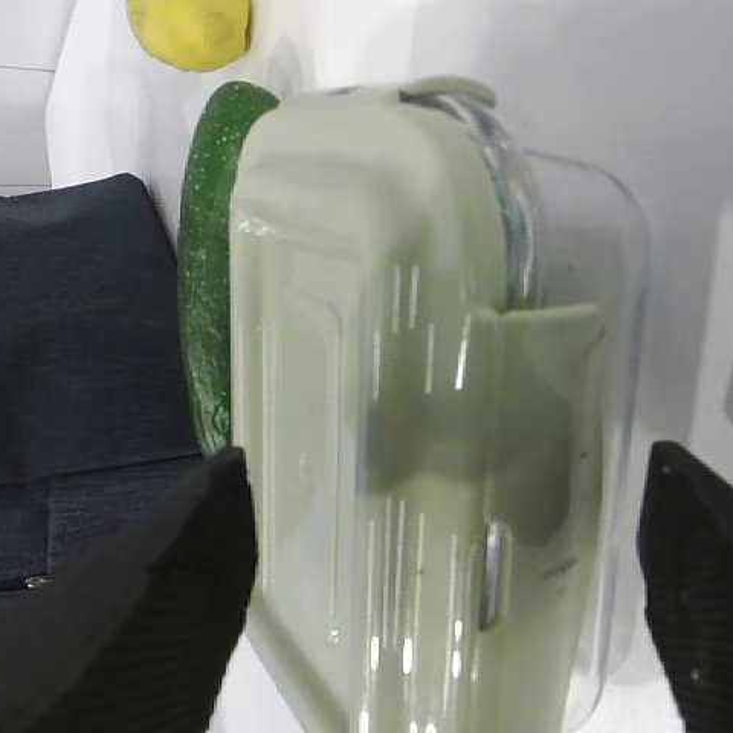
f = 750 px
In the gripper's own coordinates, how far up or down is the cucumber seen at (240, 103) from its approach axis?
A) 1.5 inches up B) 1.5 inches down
A
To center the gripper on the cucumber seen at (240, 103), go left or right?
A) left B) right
A
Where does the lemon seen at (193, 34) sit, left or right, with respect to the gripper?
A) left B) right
A
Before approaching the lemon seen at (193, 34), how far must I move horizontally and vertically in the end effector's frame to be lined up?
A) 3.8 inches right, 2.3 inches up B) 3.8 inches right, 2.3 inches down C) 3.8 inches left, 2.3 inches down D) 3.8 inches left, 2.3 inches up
D
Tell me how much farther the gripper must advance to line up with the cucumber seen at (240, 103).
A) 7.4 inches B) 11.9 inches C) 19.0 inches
A
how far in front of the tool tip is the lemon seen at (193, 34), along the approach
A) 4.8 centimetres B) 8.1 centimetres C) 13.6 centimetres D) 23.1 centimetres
D
